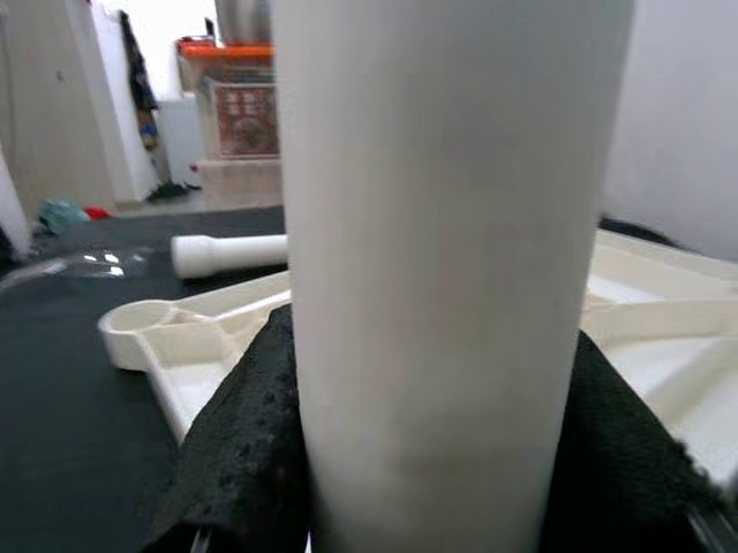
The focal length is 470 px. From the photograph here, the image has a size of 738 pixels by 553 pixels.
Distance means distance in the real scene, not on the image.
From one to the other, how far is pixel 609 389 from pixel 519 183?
30 mm

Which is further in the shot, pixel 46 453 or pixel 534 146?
pixel 46 453

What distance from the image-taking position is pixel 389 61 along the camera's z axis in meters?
0.052

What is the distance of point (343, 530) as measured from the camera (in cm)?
6.0

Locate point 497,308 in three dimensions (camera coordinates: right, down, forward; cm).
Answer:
(1.4, 0.4, 5.6)

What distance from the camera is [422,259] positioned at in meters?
0.056

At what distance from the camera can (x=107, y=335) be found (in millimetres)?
357

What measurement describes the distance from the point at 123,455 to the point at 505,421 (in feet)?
0.970

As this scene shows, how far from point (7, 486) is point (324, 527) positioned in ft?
0.964

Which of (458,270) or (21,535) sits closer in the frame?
(458,270)

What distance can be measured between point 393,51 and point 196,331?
0.347m

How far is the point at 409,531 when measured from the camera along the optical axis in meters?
0.057

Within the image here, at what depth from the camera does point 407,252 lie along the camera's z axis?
5.6cm

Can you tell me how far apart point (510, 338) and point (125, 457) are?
0.297 meters

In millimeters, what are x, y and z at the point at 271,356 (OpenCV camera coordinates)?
(-15, 12, 69)

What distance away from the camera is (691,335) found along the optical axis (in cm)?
35.0

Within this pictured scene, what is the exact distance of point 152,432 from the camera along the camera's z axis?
0.982ft

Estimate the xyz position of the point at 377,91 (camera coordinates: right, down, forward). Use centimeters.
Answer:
(0.0, -2.1, 5.4)

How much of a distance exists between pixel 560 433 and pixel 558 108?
0.041 metres

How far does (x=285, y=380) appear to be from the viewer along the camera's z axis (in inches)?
2.54

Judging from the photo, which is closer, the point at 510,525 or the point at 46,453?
the point at 510,525
